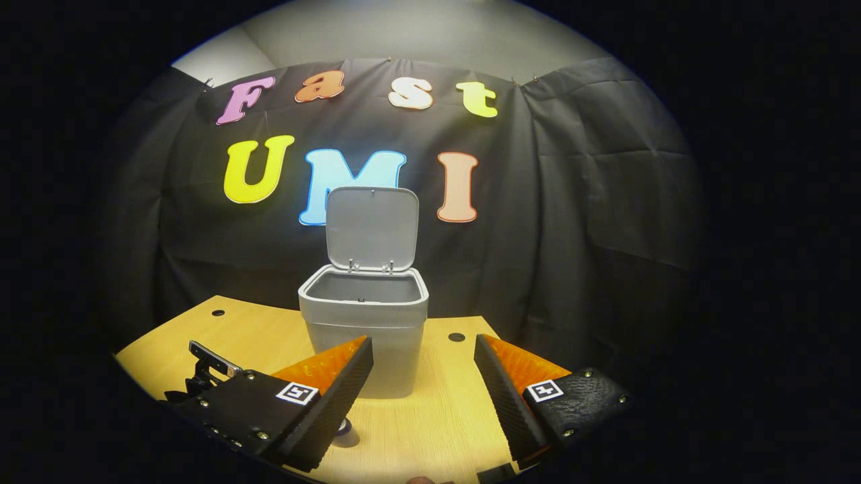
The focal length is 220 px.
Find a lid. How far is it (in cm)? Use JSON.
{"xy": [372, 212], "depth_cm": 44.2}
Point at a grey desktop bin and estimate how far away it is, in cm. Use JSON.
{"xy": [363, 296], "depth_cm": 47.9}
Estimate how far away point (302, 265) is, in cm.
67.4
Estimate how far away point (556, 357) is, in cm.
72.4
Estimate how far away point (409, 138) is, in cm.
71.0
